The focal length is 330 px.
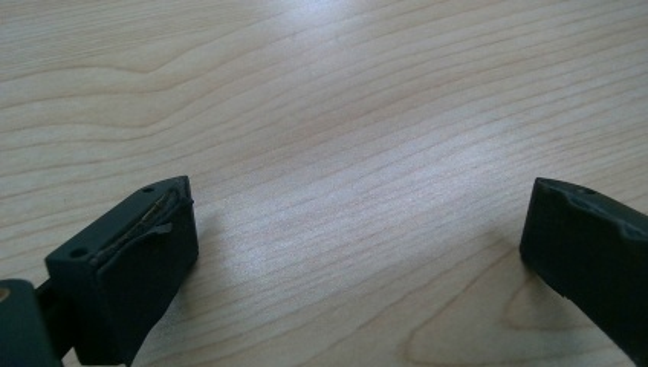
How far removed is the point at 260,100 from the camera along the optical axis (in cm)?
11.8

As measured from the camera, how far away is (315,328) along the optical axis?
87 mm

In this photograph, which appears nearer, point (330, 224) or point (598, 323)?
point (598, 323)

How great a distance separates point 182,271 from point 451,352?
0.071 metres

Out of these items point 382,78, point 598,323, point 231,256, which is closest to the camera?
point 598,323

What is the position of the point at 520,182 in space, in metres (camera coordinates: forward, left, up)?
(0.104, -0.063, 0.000)

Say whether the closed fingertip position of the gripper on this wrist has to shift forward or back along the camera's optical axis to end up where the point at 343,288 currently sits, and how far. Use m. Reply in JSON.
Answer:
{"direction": "back", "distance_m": 0.021}

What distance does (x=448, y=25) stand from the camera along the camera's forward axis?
0.435ft

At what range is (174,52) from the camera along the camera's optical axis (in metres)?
0.128

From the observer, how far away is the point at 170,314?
0.291 ft

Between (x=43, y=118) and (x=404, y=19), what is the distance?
14.0 cm

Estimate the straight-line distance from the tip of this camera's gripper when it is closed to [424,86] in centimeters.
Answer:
5.0

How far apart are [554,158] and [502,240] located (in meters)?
0.036

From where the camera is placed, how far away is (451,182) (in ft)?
0.341

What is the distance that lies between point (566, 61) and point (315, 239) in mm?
116

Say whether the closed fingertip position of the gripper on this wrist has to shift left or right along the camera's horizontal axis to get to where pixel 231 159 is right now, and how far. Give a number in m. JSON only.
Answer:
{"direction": "left", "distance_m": 0.040}

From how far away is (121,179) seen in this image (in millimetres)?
105

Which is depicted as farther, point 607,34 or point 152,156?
point 607,34

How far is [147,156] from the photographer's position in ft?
0.356

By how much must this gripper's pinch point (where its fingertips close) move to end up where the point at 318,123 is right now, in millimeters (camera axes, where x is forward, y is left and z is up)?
(1, 12, 27)

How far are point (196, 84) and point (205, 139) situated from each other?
25mm

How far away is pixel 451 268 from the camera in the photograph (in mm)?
93

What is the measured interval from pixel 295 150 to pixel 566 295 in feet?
0.262

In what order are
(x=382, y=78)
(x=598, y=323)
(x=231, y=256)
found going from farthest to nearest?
(x=382, y=78) > (x=231, y=256) > (x=598, y=323)

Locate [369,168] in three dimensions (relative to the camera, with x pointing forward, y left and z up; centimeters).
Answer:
(10.6, -1.5, 0.4)

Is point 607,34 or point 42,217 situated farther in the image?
point 607,34

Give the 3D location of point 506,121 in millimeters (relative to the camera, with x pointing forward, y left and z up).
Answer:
(113, -63, 21)
